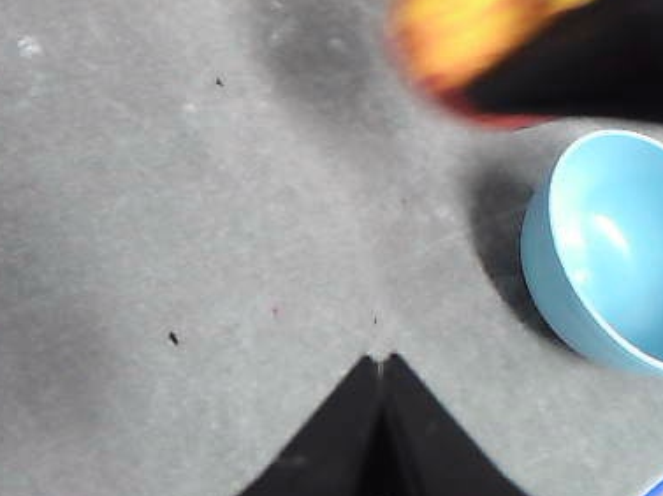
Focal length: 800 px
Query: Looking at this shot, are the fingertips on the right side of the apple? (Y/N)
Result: N.
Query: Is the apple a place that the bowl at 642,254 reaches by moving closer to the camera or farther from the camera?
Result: Closer.
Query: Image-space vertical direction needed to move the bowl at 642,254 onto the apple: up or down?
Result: Up.
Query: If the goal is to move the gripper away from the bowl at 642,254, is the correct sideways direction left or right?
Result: Left.
